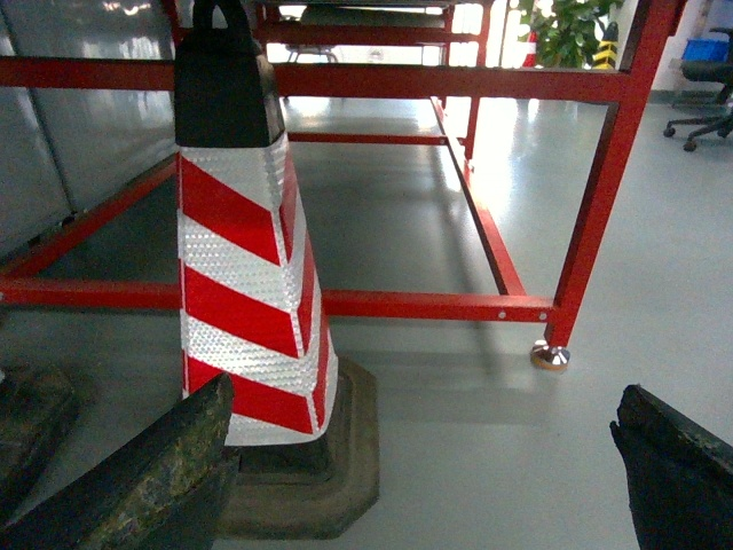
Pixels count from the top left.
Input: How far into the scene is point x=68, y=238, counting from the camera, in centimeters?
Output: 115.9
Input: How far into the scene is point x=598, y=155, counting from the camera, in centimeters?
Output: 74.0
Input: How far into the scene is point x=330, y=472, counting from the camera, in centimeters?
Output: 70.1
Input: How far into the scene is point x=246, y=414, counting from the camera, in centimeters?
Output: 64.0
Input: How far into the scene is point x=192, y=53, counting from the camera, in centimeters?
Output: 46.1
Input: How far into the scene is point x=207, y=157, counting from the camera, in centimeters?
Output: 49.9
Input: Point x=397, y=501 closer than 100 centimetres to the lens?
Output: Yep.
